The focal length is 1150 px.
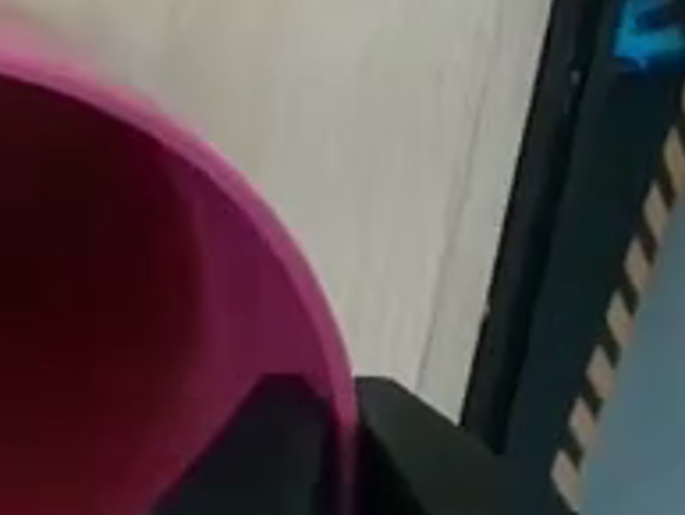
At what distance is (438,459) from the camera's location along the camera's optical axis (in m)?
0.09

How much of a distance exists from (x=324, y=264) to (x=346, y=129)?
29mm

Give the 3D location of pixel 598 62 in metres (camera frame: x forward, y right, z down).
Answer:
(0.279, 0.060, -0.046)

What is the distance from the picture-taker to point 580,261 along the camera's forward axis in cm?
29.6

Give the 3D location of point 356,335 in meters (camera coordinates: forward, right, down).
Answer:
(0.258, 0.002, 0.017)

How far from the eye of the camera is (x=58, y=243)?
8.73 inches

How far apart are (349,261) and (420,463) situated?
0.548 ft

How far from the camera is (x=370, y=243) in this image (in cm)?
25.3

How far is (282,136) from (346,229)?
0.03 meters

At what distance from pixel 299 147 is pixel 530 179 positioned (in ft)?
0.21

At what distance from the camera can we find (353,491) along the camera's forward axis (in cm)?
9.4

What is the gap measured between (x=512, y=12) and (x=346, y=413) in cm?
18.1

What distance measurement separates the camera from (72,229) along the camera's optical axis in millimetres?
222

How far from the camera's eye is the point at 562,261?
0.956 ft

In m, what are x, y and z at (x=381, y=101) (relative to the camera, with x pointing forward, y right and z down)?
(0.246, 0.008, -0.033)

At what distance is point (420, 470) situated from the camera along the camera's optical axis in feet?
0.28

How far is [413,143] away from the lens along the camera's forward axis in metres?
0.25
